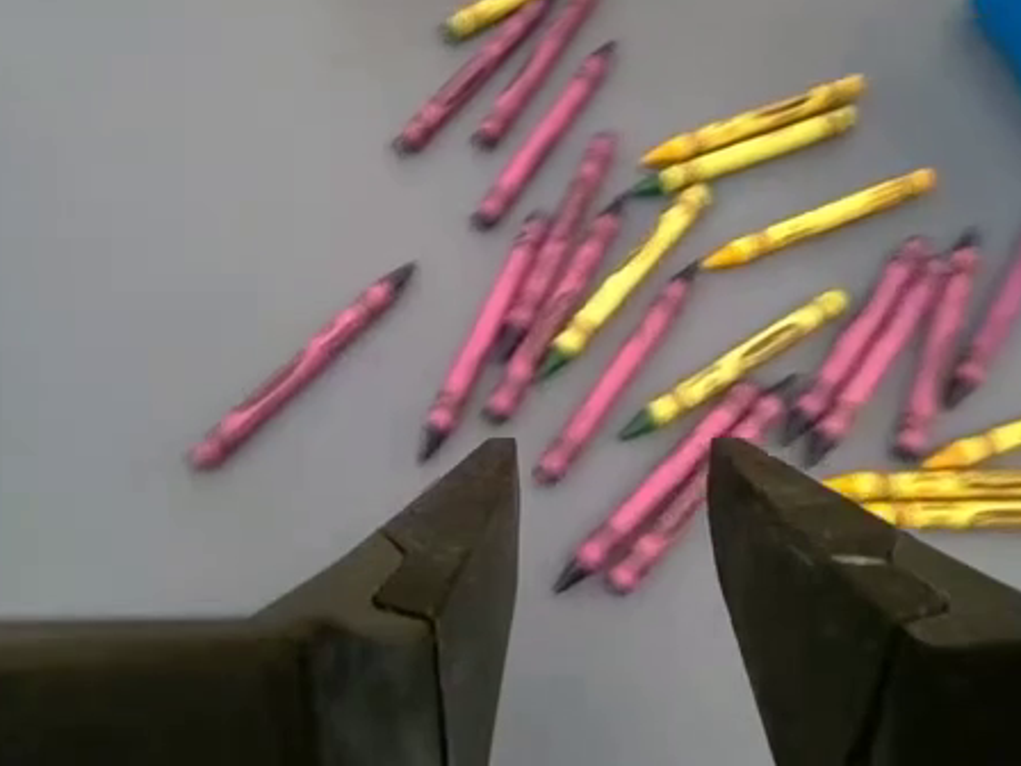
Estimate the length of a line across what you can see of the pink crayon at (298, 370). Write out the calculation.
Real span ≈ 9.2 cm
Endpoints: (194, 466), (413, 266)
Span in pixels = √((413 − 194)² + (466 − 266)²) = 297 px
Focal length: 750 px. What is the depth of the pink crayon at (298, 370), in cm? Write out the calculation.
Depth = focal length × real span ÷ span in pixels = 750 × 9.2 ÷ 297 = 23.2 cm
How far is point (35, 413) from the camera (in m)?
0.232
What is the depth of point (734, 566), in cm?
9.6
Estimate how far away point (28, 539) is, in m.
0.221
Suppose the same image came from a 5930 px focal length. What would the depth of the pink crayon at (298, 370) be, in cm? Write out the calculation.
Depth = focal length × real span ÷ span in pixels = 5930 × 9.2 ÷ 297 = 183.7 cm
